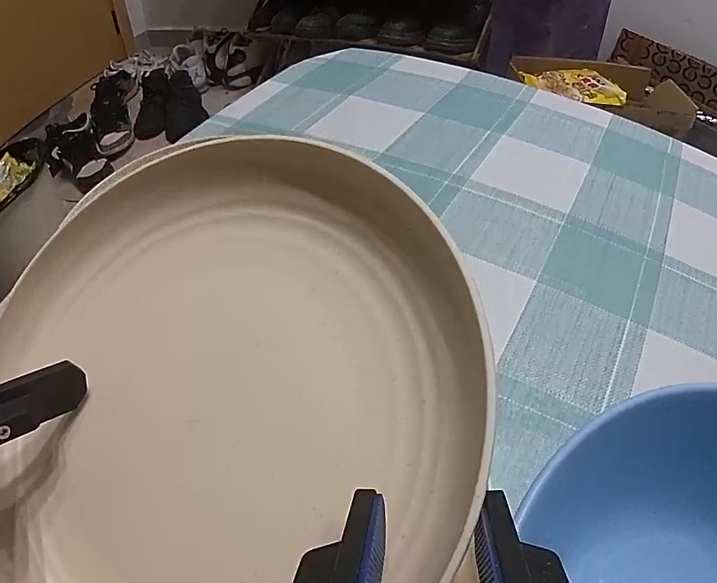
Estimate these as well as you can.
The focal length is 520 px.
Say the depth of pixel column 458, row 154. ~394 mm
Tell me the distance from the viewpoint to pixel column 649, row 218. ~339 mm
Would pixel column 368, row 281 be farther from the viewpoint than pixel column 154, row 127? no
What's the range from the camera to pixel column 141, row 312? ~185 mm
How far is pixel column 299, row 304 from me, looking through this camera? ~173 mm
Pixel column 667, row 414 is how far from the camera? ~152 mm
